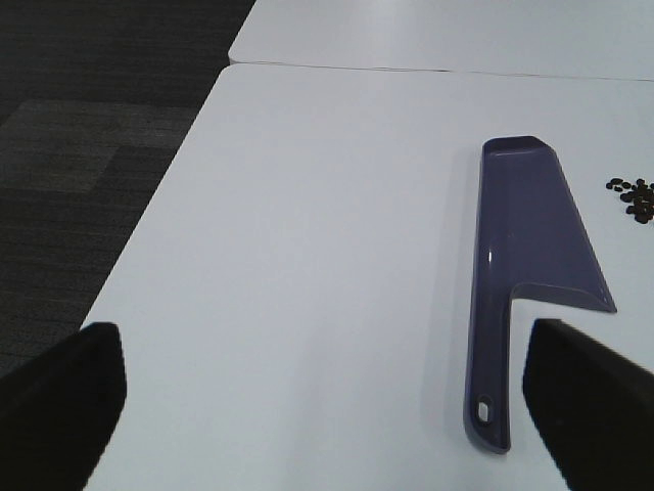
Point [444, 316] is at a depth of 36 cm.
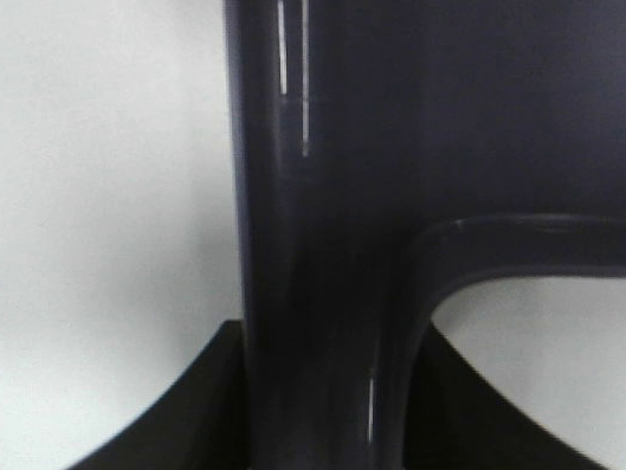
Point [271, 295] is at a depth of 13 cm.
